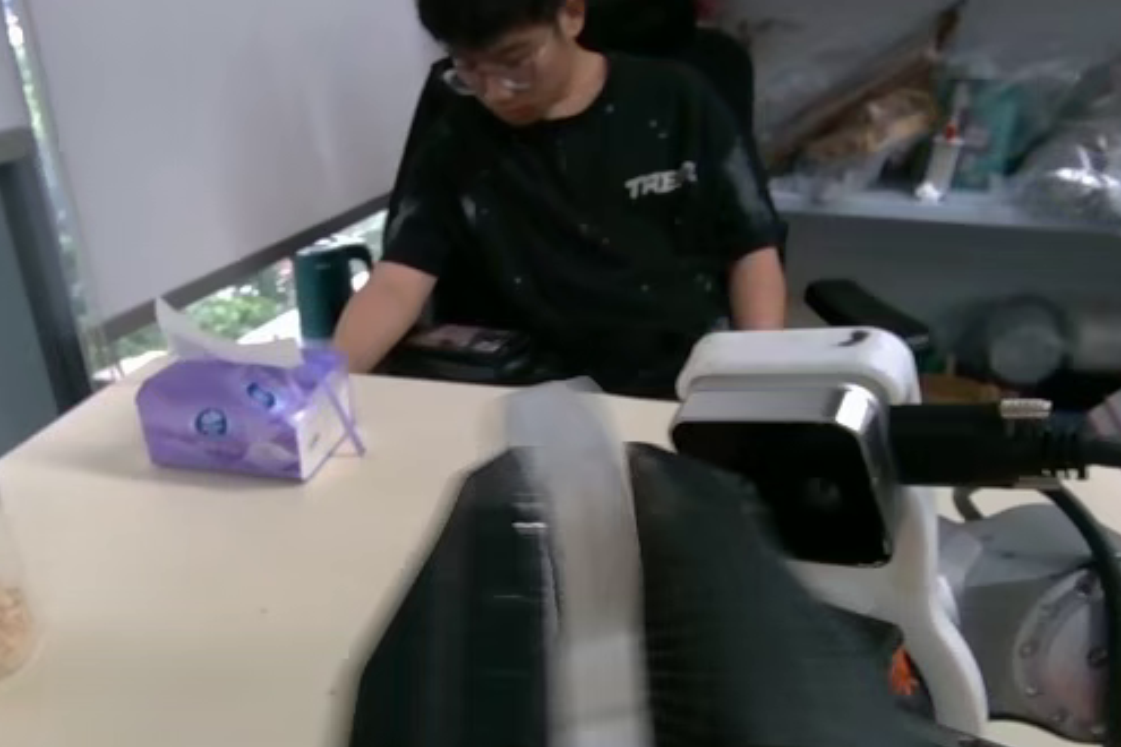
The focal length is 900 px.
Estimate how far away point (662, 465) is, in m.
0.093
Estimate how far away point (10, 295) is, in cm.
96.4
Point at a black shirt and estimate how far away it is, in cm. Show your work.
Pixel: (608, 218)
Opposite edges: (449, 107), (726, 280)
Size in pixels = √((726 − 449)² + (280 − 107)²) = 327 px
True size ≈ 41.5 cm
Distance from the camera = focal length × true size ÷ size in pixels = 900 × 41.5 ÷ 327 = 114.2 cm
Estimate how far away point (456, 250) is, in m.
1.149
